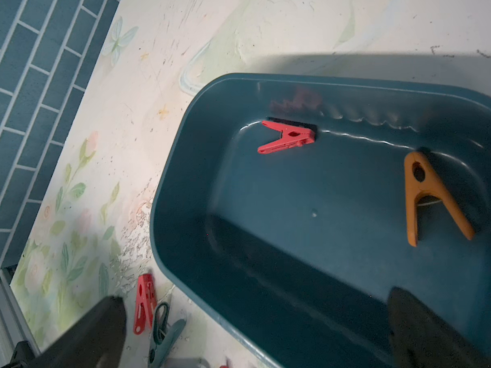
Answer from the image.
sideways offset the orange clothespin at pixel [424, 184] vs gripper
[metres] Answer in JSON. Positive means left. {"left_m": -0.116}
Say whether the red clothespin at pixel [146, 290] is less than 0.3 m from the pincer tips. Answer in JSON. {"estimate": true}
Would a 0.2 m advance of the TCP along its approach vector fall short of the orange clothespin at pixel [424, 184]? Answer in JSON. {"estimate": false}
